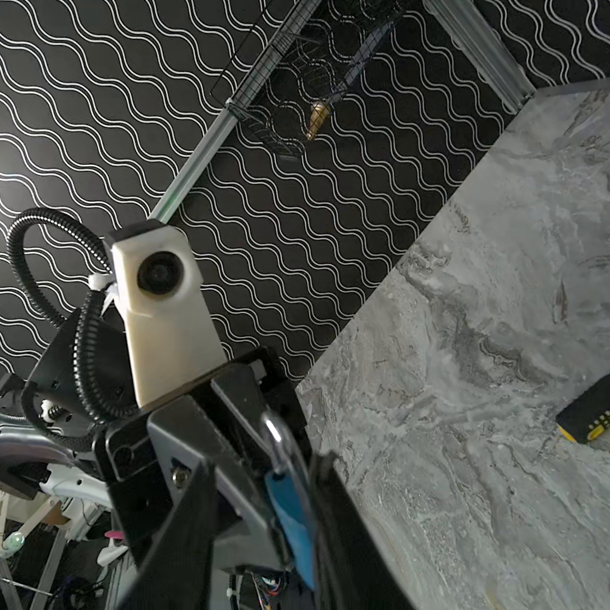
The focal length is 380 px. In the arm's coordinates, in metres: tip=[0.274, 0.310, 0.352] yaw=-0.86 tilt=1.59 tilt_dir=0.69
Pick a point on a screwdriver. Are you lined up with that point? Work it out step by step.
Screwdriver: pixel (608, 400)
Where the gripper would land, going straight down: (304, 508)
Offset right in the picture: about 0.089 m
Offset up in the picture: about 0.169 m
Picture right, in the arm's axes = (cos(yaw), sin(yaw)) = (cos(-0.86), sin(-0.86)) = (0.652, -0.758)
Picture up, in the arm's axes = (-sin(yaw), cos(yaw)) = (0.758, 0.652)
Move = offset right * picture right + offset up * picture up = 0.089 * (0.652, -0.758) + 0.169 * (0.758, 0.652) = (0.186, 0.043) m
Goal = tip + move = (0.274, 0.310) + (0.186, 0.043) = (0.460, 0.353) m
Distance to move = sqrt(0.186^2 + 0.043^2) = 0.191 m
Lined up (within 0.02 m)? 0.191 >= 0.02, so no
